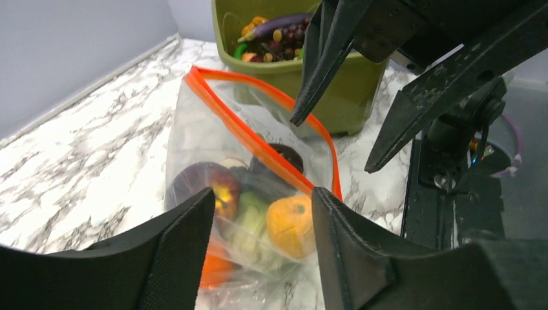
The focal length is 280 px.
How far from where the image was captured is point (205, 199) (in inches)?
5.14

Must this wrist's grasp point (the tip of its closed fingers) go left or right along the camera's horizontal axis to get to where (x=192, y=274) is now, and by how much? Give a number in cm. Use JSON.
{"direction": "left", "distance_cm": 2.6}

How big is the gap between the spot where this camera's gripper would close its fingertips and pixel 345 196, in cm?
29.3

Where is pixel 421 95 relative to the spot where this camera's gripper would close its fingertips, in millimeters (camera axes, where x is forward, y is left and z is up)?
(21, -96, 57)

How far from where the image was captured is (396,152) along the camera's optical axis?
0.170 meters

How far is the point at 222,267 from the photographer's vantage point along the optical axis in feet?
0.912

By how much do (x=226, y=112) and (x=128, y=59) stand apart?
737 mm

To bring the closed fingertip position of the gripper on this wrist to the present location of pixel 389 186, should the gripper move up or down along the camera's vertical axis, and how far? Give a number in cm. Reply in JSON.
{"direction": "down", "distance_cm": 2.5}

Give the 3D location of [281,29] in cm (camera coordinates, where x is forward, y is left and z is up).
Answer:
(59.9, -1.1, 27.7)

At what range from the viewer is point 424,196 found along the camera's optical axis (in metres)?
0.411

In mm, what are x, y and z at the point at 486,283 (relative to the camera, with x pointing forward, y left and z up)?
(35, -27, -16)

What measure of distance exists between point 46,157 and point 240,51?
0.430m

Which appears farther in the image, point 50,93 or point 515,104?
point 50,93

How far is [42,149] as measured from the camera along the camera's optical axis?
1.695 ft

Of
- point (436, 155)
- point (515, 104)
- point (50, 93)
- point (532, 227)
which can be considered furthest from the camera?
point (50, 93)

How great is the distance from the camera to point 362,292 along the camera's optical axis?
0.073 metres

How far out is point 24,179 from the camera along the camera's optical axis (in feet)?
1.518

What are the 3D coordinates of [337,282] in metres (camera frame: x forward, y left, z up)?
(0.100, -0.022, -0.045)

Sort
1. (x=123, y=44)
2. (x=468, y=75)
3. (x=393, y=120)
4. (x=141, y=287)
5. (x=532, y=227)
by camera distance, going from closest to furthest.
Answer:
1. (x=141, y=287)
2. (x=468, y=75)
3. (x=393, y=120)
4. (x=532, y=227)
5. (x=123, y=44)

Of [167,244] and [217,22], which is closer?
[167,244]

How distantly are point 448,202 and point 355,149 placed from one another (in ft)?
0.533

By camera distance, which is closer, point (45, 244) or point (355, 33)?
point (355, 33)

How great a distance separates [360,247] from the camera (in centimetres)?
7.5

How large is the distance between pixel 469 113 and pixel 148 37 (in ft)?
2.718

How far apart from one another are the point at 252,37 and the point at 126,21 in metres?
0.370

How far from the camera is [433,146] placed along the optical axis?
1.525 ft

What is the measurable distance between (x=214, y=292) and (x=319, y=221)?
0.248m
